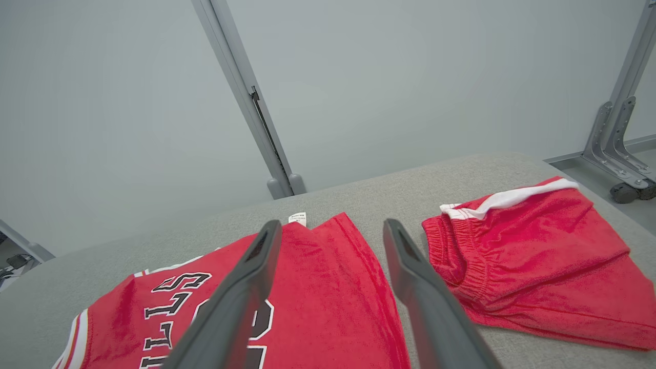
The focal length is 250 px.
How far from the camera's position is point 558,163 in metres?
0.78

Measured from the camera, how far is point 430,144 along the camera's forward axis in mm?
725

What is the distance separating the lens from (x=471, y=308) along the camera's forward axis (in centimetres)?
21.8

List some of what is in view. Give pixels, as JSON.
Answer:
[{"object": "white label", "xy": [296, 218]}]

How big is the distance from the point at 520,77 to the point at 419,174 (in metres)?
0.48

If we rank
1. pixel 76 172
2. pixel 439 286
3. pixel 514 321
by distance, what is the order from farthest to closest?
1. pixel 76 172
2. pixel 514 321
3. pixel 439 286

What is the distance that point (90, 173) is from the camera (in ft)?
2.42

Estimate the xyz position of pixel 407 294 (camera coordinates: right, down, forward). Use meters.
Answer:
(0.026, 0.030, 0.083)

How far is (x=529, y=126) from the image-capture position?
0.70m

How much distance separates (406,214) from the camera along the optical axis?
336 millimetres

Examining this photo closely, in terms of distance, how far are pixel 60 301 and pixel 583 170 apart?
134.8cm

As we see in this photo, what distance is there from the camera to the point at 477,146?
73.2cm

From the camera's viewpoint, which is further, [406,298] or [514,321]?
[514,321]

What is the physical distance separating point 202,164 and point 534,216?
76.8 cm

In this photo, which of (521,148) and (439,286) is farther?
(521,148)

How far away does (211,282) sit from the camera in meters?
0.28

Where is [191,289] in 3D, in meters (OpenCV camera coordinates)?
(-0.149, 0.093, 0.275)

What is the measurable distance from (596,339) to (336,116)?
621mm
